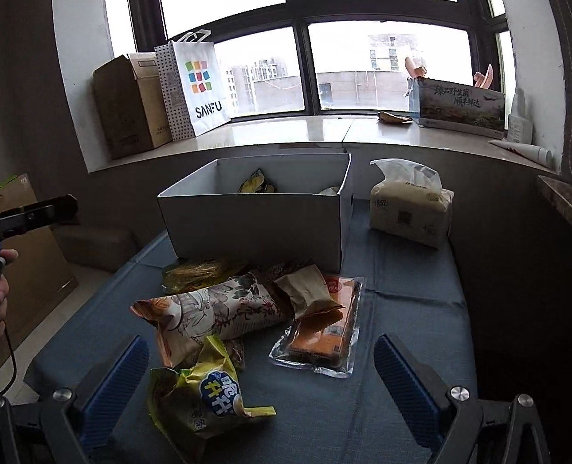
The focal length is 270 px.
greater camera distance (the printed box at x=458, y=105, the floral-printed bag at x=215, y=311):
The printed box
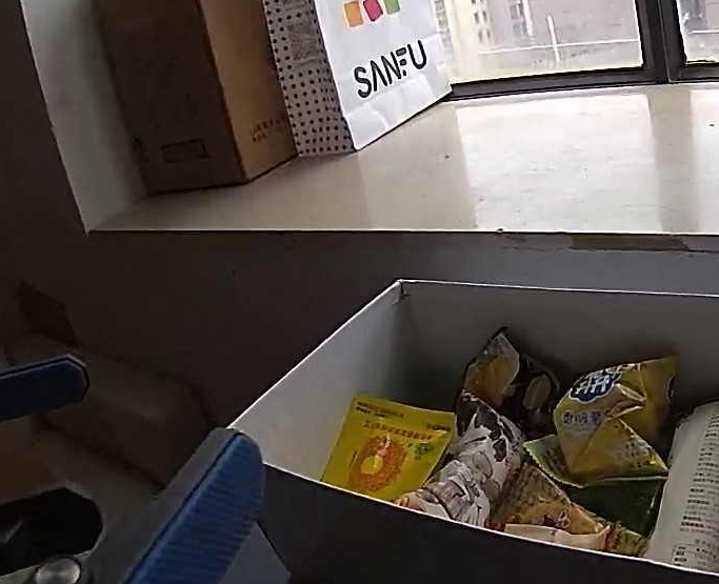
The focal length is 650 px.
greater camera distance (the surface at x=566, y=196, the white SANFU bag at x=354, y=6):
The white SANFU bag at x=354, y=6
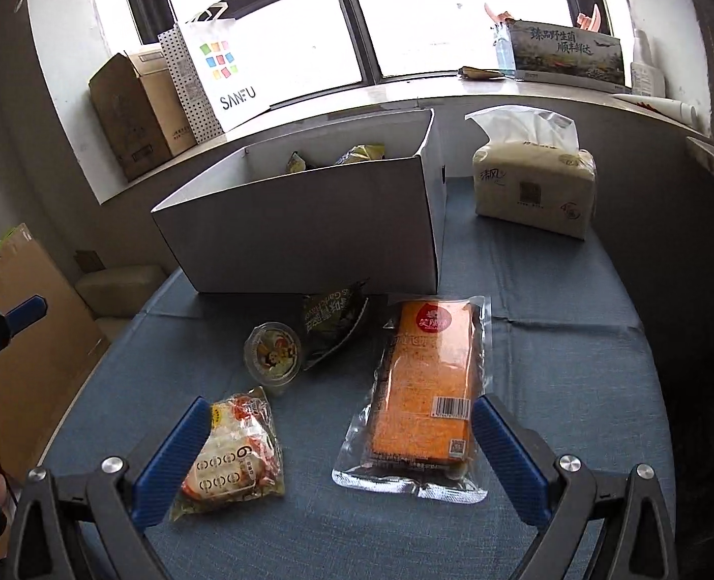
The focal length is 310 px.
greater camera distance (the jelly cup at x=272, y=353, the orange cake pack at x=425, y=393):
The jelly cup
